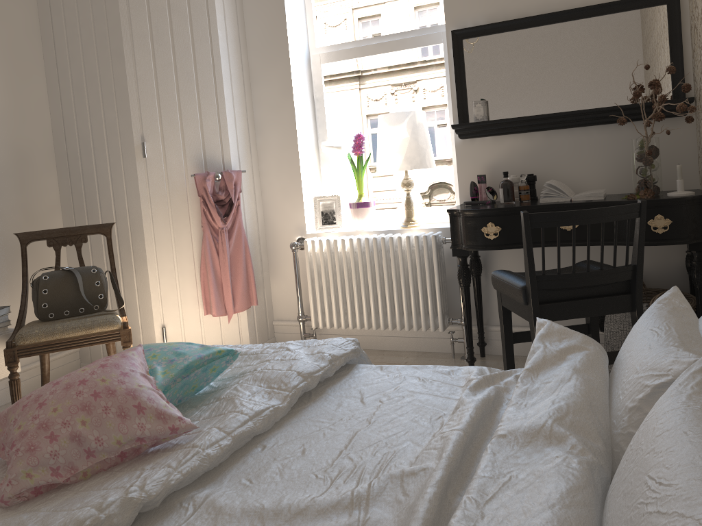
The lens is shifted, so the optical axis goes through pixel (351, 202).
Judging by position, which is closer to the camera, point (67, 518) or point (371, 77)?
point (67, 518)

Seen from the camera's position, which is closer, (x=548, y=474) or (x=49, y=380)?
(x=548, y=474)

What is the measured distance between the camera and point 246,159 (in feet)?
11.9

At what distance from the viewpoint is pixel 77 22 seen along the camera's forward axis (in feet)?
11.1

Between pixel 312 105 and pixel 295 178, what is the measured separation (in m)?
0.51

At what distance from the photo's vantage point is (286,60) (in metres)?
3.60

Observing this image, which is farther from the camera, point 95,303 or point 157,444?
point 95,303

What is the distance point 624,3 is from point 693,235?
1.13m

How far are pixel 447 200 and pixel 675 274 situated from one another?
124 cm

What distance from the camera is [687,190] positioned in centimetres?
275

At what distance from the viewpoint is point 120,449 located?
3.95 ft

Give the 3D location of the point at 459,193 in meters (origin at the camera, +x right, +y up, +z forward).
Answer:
(0.58, 0.05, 3.25)

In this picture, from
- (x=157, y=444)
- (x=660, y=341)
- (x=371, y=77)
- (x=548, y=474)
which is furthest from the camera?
(x=371, y=77)

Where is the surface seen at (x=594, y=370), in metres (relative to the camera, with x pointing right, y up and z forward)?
(0.53, -0.37, 1.32)

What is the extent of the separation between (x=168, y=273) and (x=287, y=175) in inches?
35.3

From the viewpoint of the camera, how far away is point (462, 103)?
3.19m

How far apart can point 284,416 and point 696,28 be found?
2.31 m

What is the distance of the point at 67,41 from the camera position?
135 inches

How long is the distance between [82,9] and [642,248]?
3.06m

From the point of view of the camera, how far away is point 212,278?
11.0 feet

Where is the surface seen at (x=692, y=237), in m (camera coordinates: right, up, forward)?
(1.40, -0.14, 2.49)

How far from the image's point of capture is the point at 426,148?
131 inches

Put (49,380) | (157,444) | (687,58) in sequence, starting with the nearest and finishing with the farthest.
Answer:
(157,444) < (687,58) < (49,380)
